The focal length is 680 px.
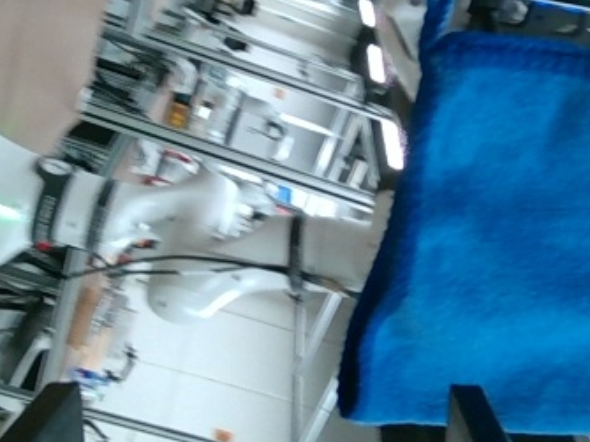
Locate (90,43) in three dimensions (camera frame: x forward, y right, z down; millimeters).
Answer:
(1495, -453, -395)

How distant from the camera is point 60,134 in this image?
1497 millimetres

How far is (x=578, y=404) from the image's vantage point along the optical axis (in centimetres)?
26.5

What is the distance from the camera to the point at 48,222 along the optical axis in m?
1.002

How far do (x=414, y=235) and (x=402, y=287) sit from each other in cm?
2.0

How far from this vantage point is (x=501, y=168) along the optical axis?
9.12 inches

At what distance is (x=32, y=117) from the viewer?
1.222 m

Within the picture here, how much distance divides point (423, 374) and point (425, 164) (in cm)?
8.0

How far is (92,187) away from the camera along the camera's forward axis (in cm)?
101.0

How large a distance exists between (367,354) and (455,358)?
1.28 inches

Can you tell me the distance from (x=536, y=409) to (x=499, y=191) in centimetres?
9.2

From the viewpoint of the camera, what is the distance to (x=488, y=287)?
0.244m

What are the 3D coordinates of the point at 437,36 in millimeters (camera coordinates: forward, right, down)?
(234, 50, -65)

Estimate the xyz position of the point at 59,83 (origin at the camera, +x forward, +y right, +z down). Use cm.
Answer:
(133.2, -46.3, -27.0)

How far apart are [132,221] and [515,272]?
0.820 metres

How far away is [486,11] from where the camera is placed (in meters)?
0.283

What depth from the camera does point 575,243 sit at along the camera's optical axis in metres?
0.239
